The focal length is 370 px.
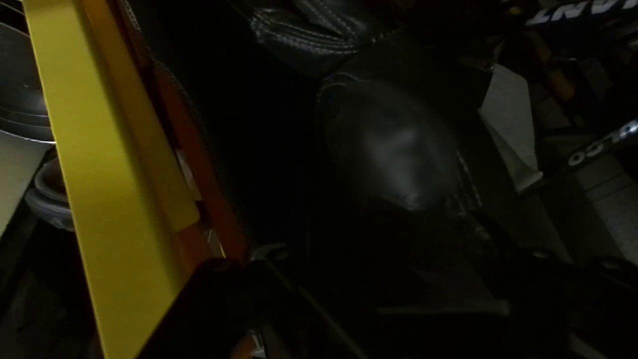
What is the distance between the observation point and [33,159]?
0.76m

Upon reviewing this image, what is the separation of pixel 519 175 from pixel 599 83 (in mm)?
569

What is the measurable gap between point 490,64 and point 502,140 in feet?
0.92

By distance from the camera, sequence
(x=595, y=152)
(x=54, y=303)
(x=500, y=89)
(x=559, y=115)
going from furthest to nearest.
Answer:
(x=54, y=303), (x=559, y=115), (x=500, y=89), (x=595, y=152)

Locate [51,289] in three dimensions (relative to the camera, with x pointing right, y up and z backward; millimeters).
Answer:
(-1231, -493, -1669)

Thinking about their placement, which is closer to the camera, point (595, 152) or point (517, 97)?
point (595, 152)

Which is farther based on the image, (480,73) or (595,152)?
(480,73)

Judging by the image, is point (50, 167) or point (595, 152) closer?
point (595, 152)

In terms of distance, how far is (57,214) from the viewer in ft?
2.11

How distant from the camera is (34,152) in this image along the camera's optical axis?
0.77m

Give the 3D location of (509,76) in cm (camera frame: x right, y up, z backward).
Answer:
(32.8, 18.3, -63.7)

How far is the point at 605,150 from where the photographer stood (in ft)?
1.63

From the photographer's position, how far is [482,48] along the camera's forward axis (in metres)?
0.81

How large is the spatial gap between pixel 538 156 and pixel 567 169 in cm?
7.4

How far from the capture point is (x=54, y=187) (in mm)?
674

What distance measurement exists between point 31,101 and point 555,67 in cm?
100.1

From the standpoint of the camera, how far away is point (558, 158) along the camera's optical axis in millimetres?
578

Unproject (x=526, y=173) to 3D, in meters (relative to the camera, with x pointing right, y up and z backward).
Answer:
(0.311, 0.012, -0.555)

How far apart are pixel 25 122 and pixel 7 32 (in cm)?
17.4

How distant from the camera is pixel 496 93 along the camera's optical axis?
0.61m

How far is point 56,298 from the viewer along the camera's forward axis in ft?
5.45

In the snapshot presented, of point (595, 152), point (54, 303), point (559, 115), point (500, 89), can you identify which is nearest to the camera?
point (595, 152)

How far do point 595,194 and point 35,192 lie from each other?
138.7 cm
